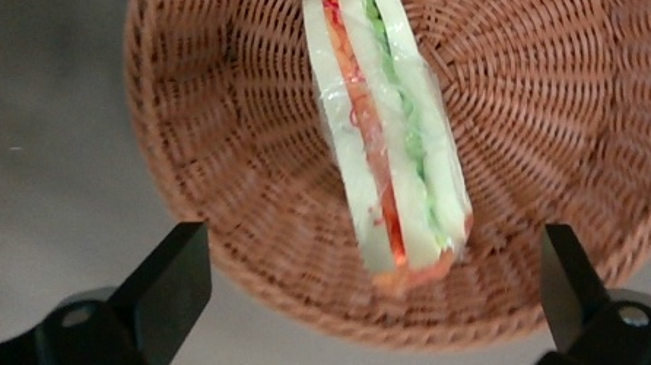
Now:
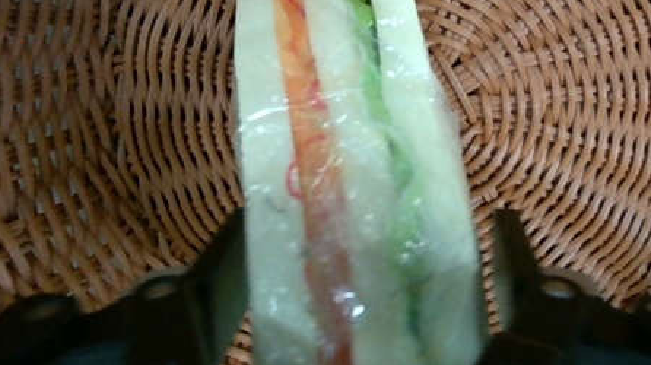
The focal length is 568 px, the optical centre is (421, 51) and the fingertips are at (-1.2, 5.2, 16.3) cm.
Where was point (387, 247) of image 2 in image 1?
[404, 142]
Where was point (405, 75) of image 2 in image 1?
[404, 57]
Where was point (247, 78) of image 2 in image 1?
[319, 68]
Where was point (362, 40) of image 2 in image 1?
[379, 41]
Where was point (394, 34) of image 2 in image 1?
[397, 35]
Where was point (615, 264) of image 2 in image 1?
[558, 162]
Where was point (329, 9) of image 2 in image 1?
[358, 25]
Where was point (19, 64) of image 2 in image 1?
[185, 74]
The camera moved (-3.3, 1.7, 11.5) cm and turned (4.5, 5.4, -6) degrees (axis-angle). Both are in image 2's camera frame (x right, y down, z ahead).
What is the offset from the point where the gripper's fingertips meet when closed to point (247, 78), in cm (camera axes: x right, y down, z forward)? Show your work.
Match in image 1: (319, 68)
Lens distortion: small, but the shift is too small to rely on once the turn is undone
Depth ≈ 14.3 cm
Right of the camera = (x - centre x) * depth / focal length = (247 - 421) * 14.3 / 568 = -4.4 cm
Down from the camera = (y - centre y) * depth / focal length = (78 - 51) * 14.3 / 568 = 0.7 cm
Offset = (right, down, depth) - fingertips = (-4.4, 0.7, 14.3) - (-1.2, 5.2, 16.3) = (-3.2, -4.5, -2.0) cm
Would the fingertips close on that exact spot? no
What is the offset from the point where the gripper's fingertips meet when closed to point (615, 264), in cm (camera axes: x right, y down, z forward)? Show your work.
Match in image 1: (558, 162)
Lens distortion: small
Without the rotation = (558, 162) rotated by (-4.5, -5.4, 6) degrees = (490, 218)
Shift in x = 490 - 615 = -125 px
Pixels from centre = 490 - 421 = 69 px
Depth = (focal length * move right - pixels from centre * move ahead) / shift = (568 * (-3.3) - 69 * 11.5) / (-125) = (-1874.4 - 793.5) / (-125) = -2667.9 / (-125) = 21.3 cm
Right of the camera = (x - centre x) * depth / focal length = (615 - 421) * 21.3 / 568 = 7.3 cm
Down from the camera = (y - centre y) * depth / focal length = (264 - 51) * 21.3 / 568 = 8.0 cm
Offset = (right, down, depth) - fingertips = (7.3, 8.0, 21.3) - (-1.2, 5.2, 16.3) = (8.5, 2.8, 5.0) cm
Would the fingertips close on that exact spot? no
